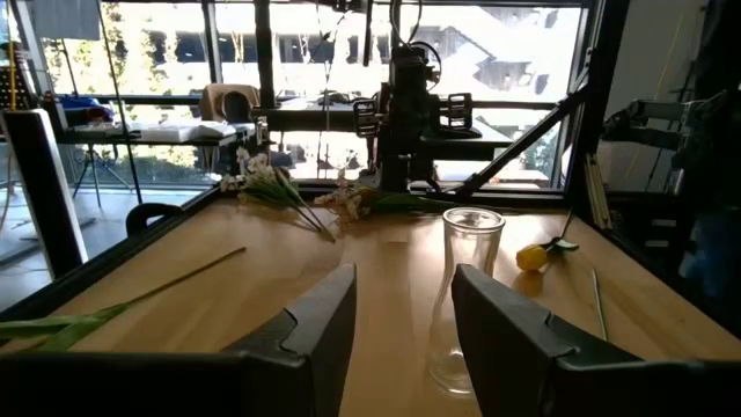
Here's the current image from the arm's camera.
Question: The broad green leaf at pixel (21, 329): how far above or below the gripper axis, as the wrist camera sees it (meters)?
Answer: Down: 0.171 metres

Question: sideways offset the broad green leaf at pixel (21, 329) vs gripper
Measure in meters.
Answer: Left: 0.347 metres

Question: How far must the jaws travel forward to reach the level of the broad green leaf at pixel (21, 329) (meters)?
Answer: 0.197 metres

